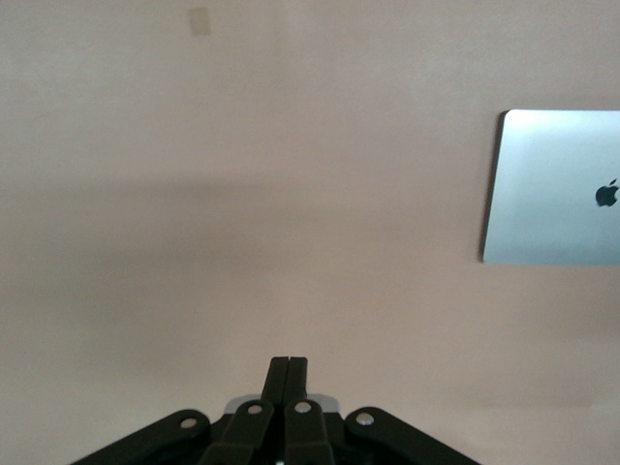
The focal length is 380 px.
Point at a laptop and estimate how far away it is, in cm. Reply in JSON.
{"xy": [554, 212], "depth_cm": 51.2}
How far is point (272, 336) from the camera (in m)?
0.582
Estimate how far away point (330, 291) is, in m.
0.557
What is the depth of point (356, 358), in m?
0.593
